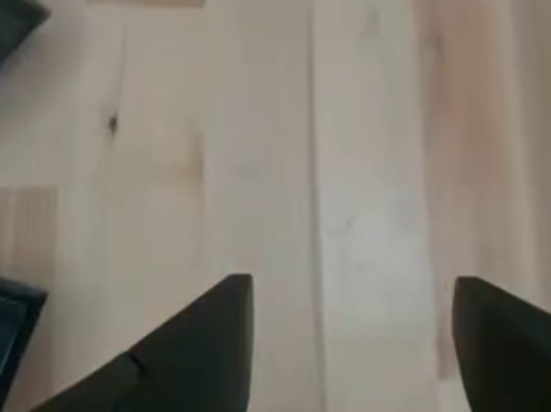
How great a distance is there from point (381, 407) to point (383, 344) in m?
0.02

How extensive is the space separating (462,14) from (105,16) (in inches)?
5.86

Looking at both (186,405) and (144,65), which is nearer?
(186,405)

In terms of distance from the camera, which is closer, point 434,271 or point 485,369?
point 485,369

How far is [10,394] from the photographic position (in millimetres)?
211

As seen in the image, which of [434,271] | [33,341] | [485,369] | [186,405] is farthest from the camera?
[434,271]

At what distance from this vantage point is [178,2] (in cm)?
24.7

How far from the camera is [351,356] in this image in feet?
0.74

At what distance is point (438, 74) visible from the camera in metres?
0.25

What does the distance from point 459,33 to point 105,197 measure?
0.526 ft

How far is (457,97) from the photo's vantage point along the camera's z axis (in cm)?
25.3

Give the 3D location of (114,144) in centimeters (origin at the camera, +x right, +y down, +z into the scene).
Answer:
(-6.0, -2.3, 23.3)

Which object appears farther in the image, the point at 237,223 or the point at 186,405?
the point at 237,223

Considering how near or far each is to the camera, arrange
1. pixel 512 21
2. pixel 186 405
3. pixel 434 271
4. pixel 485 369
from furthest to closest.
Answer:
pixel 512 21
pixel 434 271
pixel 485 369
pixel 186 405

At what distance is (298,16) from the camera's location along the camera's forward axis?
252 millimetres

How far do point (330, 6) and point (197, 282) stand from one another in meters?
0.12

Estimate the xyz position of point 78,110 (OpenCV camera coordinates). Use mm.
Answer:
(-74, -36, 234)

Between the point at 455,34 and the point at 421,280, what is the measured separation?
0.11m

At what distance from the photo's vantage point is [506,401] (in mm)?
84

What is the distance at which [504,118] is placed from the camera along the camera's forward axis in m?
0.25

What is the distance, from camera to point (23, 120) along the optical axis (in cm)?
23.1

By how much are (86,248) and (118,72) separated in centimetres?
6.9

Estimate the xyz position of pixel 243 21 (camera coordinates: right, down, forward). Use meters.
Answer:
(-0.013, -0.075, 0.249)
